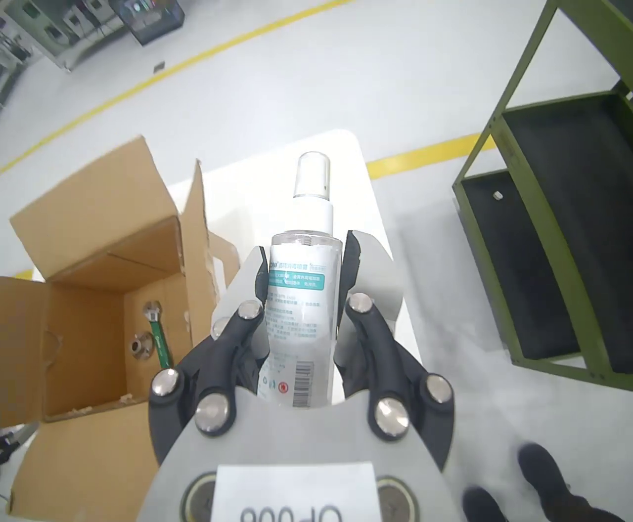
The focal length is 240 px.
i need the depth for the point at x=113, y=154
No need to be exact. 33 cm
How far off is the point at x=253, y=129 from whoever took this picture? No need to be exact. 153 cm
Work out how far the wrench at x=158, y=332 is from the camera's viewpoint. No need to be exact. 47 cm
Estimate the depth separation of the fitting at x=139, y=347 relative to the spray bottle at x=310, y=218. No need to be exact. 34 cm
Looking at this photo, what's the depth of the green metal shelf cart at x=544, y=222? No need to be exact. 50 cm
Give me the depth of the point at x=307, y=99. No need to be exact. 152 cm
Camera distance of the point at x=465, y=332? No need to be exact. 88 cm
